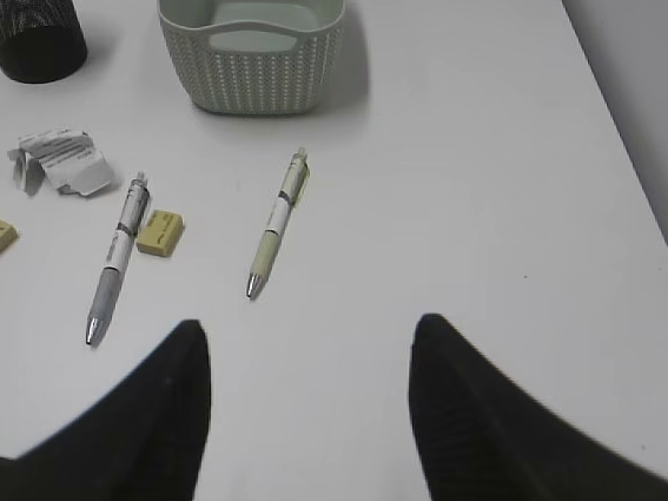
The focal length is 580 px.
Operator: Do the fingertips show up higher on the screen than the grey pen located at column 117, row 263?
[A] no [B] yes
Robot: A
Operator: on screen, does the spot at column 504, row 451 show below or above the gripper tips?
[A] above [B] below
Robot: B
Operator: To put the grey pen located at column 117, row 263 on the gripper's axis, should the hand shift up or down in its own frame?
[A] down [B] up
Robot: A
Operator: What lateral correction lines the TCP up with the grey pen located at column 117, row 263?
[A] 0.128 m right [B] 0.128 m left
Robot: B
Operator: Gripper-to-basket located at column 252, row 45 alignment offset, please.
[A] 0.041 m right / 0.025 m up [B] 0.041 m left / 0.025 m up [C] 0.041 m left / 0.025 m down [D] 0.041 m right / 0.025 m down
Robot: B
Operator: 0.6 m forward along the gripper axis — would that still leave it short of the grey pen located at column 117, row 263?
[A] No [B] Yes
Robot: A
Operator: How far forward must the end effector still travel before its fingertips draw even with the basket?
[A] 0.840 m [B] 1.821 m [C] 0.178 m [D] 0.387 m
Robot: D
